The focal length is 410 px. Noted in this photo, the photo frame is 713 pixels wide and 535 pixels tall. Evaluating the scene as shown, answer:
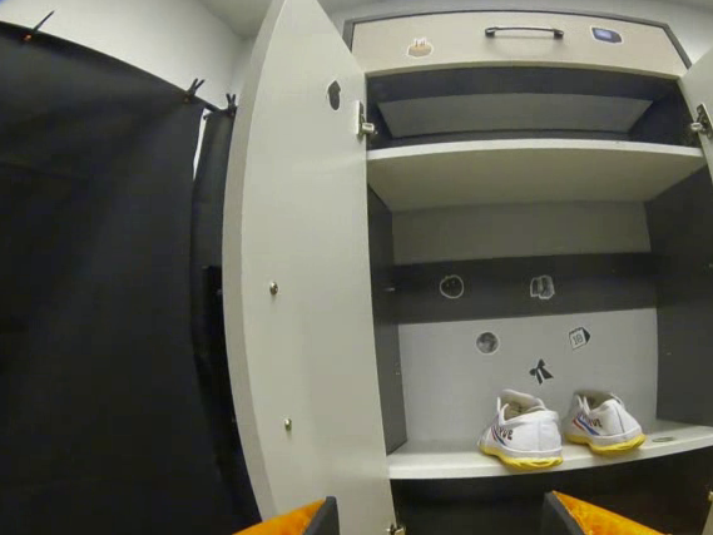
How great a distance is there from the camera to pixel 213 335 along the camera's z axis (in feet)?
3.378

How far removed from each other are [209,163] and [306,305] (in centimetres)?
99.5

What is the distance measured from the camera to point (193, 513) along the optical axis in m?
0.786

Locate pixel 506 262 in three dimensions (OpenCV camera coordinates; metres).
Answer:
(0.257, -0.014, 0.657)

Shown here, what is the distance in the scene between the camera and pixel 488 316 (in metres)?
0.650

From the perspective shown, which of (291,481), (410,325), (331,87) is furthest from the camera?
(410,325)

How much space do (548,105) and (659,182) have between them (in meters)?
0.233

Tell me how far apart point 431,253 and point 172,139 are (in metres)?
0.832

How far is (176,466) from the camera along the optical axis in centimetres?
80.6

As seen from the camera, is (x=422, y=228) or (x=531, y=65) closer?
(x=531, y=65)

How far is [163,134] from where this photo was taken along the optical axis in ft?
3.190

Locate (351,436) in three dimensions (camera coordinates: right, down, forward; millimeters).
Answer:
(-10, 174, 339)

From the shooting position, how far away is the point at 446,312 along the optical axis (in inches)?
26.32

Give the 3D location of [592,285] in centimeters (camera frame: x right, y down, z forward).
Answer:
(40.7, 2.4, 61.2)

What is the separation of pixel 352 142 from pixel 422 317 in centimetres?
37.5

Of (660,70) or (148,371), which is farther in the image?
(148,371)

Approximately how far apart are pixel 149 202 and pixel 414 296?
0.732m

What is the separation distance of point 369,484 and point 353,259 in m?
0.264

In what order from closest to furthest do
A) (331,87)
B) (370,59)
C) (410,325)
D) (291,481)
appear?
(291,481) < (331,87) < (370,59) < (410,325)

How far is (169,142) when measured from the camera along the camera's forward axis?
3.249 ft

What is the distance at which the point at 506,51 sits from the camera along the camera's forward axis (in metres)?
0.456

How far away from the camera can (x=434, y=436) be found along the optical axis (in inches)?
25.13

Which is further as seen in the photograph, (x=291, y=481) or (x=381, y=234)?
(x=381, y=234)
